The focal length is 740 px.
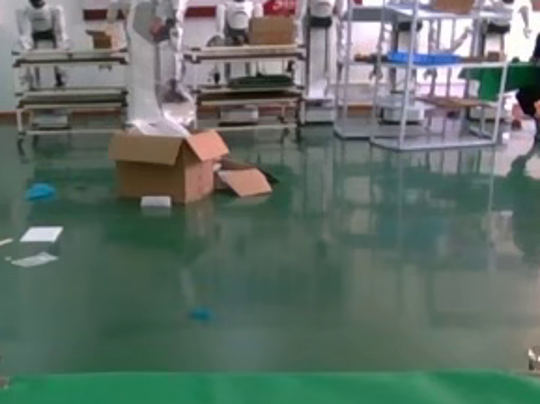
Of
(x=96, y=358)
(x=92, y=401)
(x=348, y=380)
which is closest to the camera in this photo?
(x=92, y=401)

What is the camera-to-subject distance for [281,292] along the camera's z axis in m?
3.40

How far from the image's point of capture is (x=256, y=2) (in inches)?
275.95

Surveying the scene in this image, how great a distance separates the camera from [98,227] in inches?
165.75

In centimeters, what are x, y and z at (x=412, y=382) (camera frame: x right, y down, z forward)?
(14.2, 18.3, 75.5)

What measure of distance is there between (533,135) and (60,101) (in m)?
4.28

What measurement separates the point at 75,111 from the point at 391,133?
2.83 meters

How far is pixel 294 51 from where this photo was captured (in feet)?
22.29

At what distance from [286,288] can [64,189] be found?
2202 mm

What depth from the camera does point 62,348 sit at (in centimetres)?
273.4

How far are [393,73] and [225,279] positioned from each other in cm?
388.0

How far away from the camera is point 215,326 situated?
301.9 centimetres

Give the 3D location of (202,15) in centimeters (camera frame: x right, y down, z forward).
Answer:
(-64.4, -172.9, 694.6)

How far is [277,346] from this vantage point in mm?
2888

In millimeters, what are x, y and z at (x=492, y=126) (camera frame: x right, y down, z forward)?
(1939, -656, 6845)

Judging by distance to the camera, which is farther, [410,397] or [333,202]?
[333,202]

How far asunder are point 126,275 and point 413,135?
3.79 m

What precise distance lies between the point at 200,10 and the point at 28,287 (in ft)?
14.01

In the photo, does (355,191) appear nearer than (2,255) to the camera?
No

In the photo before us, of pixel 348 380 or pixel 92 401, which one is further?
pixel 348 380

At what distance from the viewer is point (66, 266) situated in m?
3.56

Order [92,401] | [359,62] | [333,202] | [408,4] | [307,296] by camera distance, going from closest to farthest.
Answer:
[92,401] → [307,296] → [333,202] → [408,4] → [359,62]

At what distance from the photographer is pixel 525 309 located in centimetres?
341.7
